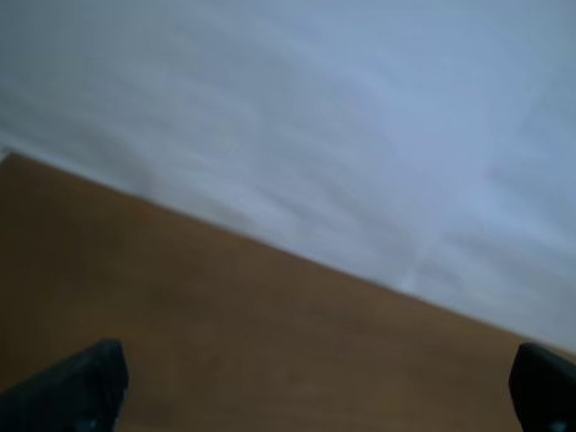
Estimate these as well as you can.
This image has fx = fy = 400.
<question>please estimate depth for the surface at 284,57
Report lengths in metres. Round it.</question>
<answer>0.59 m</answer>
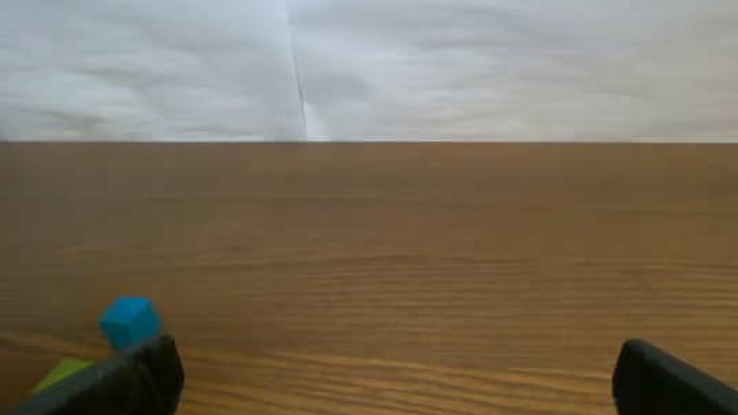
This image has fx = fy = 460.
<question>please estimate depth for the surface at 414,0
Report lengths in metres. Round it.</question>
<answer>0.54 m</answer>
